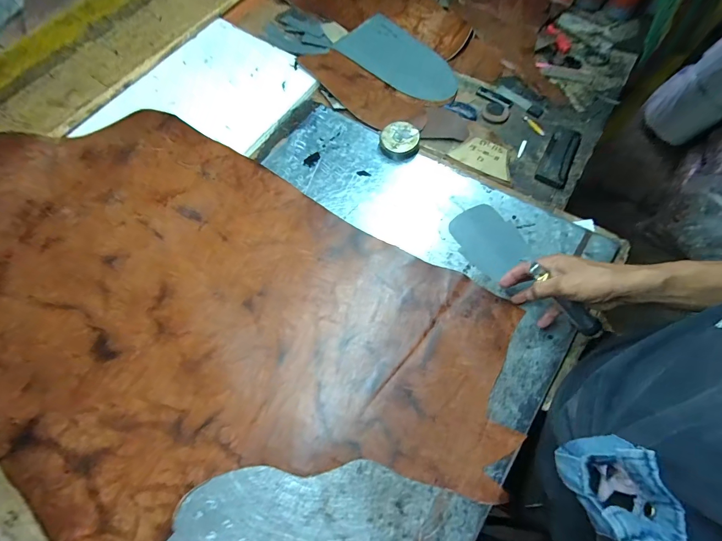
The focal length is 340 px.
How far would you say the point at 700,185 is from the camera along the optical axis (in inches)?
55.59

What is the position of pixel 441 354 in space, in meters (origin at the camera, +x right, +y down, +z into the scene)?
(0.121, 0.127, 0.519)

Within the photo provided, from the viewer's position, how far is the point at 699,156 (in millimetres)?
1610

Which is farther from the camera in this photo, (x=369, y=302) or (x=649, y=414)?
(x=369, y=302)

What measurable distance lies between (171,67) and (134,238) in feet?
1.364

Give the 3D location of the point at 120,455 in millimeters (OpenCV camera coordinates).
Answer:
(-335, 259, 481)

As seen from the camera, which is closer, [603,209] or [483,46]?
[483,46]

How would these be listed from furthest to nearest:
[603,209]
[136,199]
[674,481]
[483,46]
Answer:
[603,209]
[483,46]
[136,199]
[674,481]

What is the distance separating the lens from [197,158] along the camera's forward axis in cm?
67.5

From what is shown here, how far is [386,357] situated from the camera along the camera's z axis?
517mm

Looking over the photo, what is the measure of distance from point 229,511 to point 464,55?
0.948 meters

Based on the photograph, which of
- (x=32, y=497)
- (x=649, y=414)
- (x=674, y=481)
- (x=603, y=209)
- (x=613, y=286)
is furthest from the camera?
(x=603, y=209)

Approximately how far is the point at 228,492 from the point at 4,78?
0.937 metres

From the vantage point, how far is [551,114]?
2.414ft

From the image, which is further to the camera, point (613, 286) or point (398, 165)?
point (398, 165)

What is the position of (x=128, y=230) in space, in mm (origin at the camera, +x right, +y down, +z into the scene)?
(-415, -72, 614)

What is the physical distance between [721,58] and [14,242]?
247.9cm

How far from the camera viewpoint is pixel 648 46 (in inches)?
33.18

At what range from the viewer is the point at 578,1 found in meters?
0.852

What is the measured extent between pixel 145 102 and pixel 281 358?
2.012ft

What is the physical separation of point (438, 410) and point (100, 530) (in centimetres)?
46.7

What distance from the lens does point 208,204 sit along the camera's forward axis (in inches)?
25.22

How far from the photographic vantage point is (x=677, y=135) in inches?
64.78
